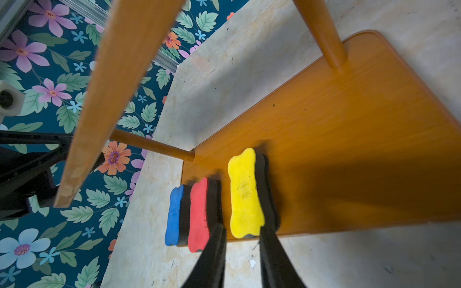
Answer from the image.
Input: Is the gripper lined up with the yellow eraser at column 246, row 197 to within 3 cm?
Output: yes
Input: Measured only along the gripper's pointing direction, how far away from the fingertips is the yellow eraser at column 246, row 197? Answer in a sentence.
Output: The yellow eraser at column 246, row 197 is 4.1 cm ahead.
